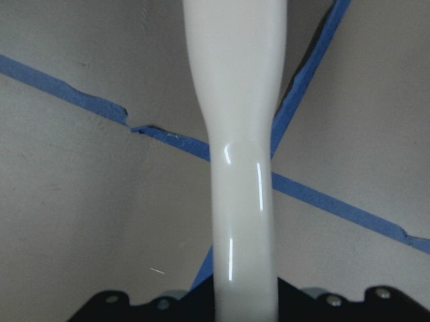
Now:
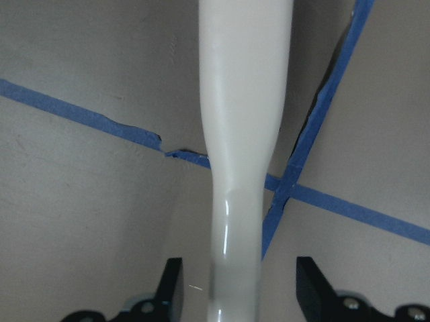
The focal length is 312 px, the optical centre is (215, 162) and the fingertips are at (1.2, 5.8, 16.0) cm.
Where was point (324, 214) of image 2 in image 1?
[292, 202]
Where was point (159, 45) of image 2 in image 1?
[130, 10]
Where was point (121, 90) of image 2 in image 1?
[85, 56]
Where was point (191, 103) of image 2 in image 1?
[162, 76]
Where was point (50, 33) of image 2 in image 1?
out of view
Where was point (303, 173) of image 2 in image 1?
[274, 159]
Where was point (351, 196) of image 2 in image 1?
[321, 185]
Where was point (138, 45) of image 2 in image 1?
[106, 8]
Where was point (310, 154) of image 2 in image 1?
[282, 140]
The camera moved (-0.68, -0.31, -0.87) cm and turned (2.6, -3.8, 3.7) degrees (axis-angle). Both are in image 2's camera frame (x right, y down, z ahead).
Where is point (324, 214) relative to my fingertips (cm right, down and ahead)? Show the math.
Match in image 1: (292, 202)
Lens distortion: small
With the camera's turn undone = (292, 202) rotated by (-2.6, 3.8, -3.7) degrees = (318, 212)
Shift in x = 318 - 324 = -6 px, too small to triangulate
Depth ~ 20.0 cm
Right of the camera = (x - centre x) * depth / focal length = (324 - 215) * 20.0 / 312 = 7.0 cm
Down from the camera = (y - centre y) * depth / focal length = (214 - 162) * 20.0 / 312 = 3.3 cm
Offset = (right, down, depth) - fingertips = (7.0, 3.3, 20.0) - (1.2, 5.8, 16.0) = (5.8, -2.5, 4.0) cm
Would closing now pinch that exact spot? no
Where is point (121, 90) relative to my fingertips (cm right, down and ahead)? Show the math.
Match in image 1: (85, 56)
Lens distortion: small
With the camera's turn undone = (85, 56) rotated by (-2.6, 3.8, -3.7) degrees = (104, 82)
Shift in x = 104 - 121 = -17 px
Pixels from centre = 104 - 215 = -111 px
Depth = (focal length * move right - pixels from centre * move ahead) / shift = (312 * (-0.68) - (-111) * (-0.87)) / (-17) = (-212.16 - 96.57) / (-17) = -308.73 / (-17) = 18.2 cm
Right of the camera = (x - centre x) * depth / focal length = (121 - 215) * 18.2 / 312 = -5.5 cm
Down from the camera = (y - centre y) * depth / focal length = (90 - 162) * 18.2 / 312 = -4.2 cm
Offset = (right, down, depth) - fingertips = (-5.5, -4.2, 18.2) - (1.2, 5.8, 16.0) = (-6.7, -10.0, 2.2) cm
Would closing now pinch that exact spot? no
